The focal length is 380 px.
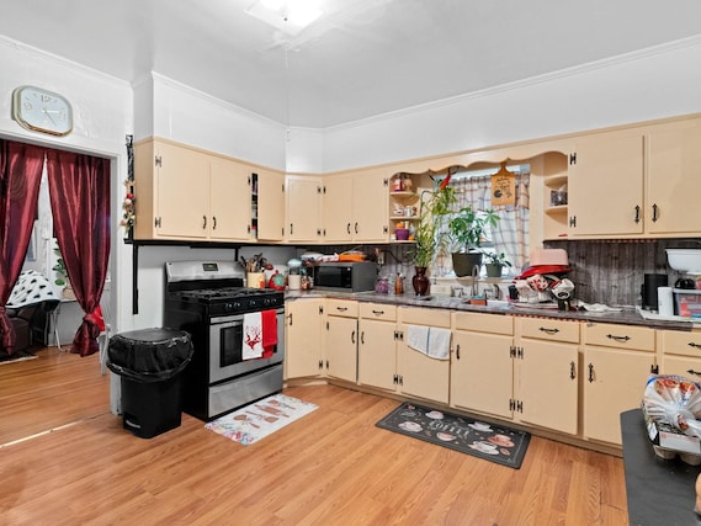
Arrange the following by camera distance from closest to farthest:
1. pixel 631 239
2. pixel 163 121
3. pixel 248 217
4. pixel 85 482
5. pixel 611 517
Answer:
1. pixel 611 517
2. pixel 85 482
3. pixel 631 239
4. pixel 163 121
5. pixel 248 217

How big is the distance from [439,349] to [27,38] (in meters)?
3.74

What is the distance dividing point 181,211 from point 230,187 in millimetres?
565

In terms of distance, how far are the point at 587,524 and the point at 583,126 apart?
8.67ft

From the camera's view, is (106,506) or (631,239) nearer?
(106,506)

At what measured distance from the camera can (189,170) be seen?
3.35 m

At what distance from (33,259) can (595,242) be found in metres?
7.15

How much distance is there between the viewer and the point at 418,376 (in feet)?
10.6

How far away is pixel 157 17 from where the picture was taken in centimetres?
237

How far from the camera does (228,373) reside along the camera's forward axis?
3149 millimetres

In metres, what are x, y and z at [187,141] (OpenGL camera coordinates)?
(-1.44, 1.08, -3.37)

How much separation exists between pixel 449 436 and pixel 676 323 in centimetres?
164

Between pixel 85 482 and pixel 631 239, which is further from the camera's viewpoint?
pixel 631 239

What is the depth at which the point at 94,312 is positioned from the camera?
358cm

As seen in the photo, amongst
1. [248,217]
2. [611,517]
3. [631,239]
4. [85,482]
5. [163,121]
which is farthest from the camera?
[248,217]

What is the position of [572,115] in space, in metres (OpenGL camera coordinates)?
(1.74, 1.16, -2.90)

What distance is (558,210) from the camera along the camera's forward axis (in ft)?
9.84

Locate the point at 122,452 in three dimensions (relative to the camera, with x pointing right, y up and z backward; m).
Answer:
(-1.53, -1.28, -2.57)

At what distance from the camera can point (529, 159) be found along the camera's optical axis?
320cm

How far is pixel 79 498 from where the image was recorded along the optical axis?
2.12 metres

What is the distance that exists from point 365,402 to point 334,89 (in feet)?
9.27

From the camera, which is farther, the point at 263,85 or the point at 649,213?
the point at 263,85

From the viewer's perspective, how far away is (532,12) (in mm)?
2254
